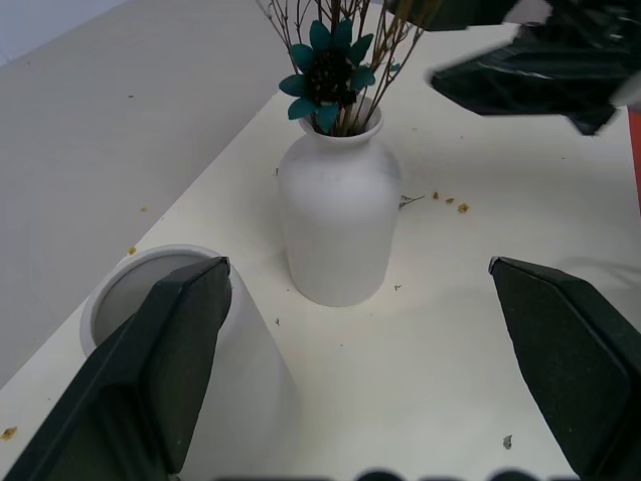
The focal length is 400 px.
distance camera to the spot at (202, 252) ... 6.0 inches.
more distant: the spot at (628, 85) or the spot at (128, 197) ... The spot at (128, 197).
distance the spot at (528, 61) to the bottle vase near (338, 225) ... 4.7 inches.
